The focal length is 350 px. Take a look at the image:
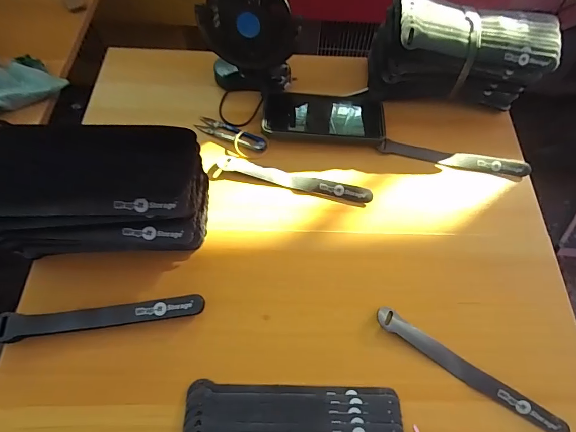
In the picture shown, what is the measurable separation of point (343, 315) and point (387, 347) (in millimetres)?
54

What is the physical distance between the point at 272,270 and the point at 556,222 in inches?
38.60

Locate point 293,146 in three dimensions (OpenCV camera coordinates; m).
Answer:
(0.009, -0.092, 0.472)

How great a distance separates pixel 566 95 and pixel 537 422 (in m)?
1.146

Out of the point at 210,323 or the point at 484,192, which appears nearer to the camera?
the point at 210,323

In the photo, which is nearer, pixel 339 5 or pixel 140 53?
pixel 140 53

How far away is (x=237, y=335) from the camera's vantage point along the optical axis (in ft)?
1.208

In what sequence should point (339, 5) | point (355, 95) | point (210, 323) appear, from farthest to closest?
point (339, 5)
point (355, 95)
point (210, 323)

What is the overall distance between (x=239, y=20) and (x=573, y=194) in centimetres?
109.4

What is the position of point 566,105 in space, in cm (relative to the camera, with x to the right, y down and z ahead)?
(88.2, -34.6, 109.2)

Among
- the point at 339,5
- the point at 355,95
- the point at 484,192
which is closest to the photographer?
the point at 484,192

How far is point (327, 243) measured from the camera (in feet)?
1.318

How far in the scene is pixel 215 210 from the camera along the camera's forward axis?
431 millimetres

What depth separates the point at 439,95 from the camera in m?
0.491

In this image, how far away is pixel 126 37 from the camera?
104.8cm

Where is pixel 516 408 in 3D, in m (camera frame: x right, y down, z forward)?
(0.220, 0.185, 0.329)

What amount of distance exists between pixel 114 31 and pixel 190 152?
91.2cm

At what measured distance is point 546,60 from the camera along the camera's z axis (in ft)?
1.416

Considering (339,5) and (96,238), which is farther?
(339,5)

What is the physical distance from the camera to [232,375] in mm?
348

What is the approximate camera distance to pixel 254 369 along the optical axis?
0.354 metres

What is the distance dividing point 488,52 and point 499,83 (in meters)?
0.057

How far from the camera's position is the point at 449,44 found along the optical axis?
0.432m
